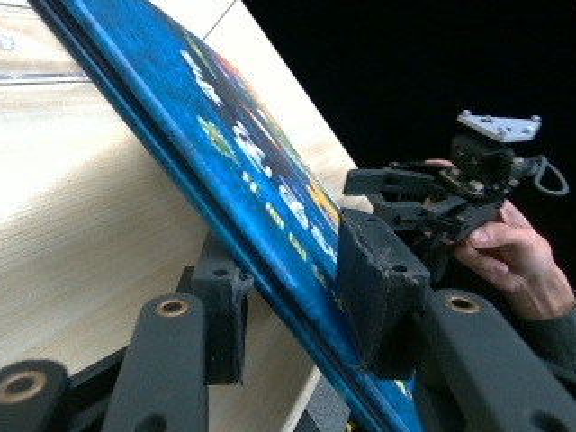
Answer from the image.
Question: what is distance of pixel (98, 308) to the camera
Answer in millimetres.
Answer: The depth is 163 mm.

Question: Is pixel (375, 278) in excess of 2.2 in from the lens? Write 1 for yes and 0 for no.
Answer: 1

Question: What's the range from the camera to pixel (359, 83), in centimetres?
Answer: Looks like 115.5 cm.

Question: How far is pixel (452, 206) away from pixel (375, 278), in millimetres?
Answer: They're about 280 mm apart.

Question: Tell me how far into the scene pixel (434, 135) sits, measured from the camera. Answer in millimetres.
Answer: It's 1138 mm away.

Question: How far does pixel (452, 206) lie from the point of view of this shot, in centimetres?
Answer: That's 33.3 cm.

